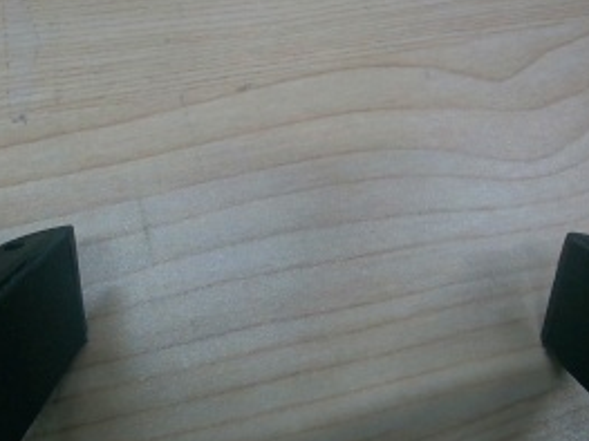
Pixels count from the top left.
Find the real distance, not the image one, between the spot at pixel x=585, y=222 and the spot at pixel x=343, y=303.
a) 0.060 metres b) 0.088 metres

a) 0.060 metres

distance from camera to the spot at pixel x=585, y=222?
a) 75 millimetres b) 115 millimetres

b) 115 millimetres

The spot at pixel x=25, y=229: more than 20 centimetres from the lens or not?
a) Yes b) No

b) No

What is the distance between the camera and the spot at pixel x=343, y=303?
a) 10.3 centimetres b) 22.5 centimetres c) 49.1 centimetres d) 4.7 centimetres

a) 10.3 centimetres

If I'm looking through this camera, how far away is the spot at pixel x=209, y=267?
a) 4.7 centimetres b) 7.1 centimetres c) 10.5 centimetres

c) 10.5 centimetres

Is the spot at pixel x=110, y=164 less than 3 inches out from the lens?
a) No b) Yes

a) No

